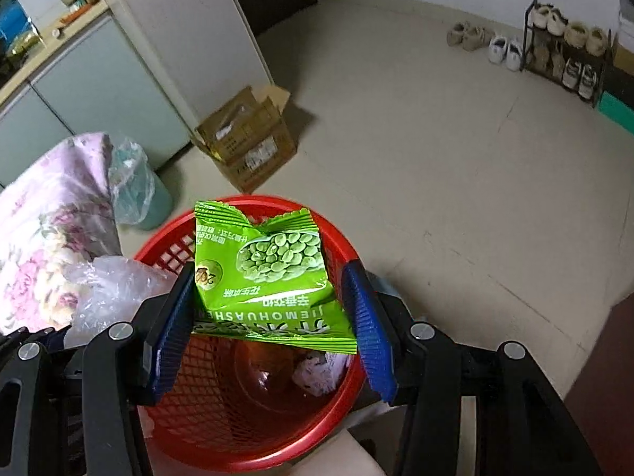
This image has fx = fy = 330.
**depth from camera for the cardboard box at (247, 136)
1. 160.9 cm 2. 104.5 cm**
2

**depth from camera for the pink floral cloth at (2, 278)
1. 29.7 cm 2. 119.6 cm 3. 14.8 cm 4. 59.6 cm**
1

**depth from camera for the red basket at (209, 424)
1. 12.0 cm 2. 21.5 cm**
2

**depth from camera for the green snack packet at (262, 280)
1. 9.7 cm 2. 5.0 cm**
1

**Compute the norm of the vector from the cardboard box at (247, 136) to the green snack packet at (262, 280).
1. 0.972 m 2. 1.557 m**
1

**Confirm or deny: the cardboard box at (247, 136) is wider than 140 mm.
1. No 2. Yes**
2

